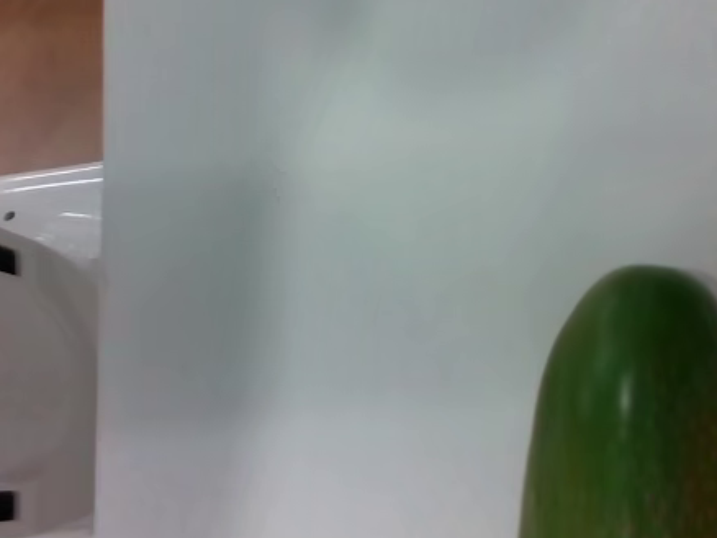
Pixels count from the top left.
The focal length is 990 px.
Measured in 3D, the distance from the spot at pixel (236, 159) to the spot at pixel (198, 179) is 0.4 in.
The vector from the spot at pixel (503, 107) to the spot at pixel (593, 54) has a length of 0.9 in.
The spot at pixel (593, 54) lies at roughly 8.7 in from the camera.
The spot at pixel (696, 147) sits 8.4 in from the camera.
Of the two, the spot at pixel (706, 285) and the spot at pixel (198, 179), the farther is the spot at pixel (198, 179).
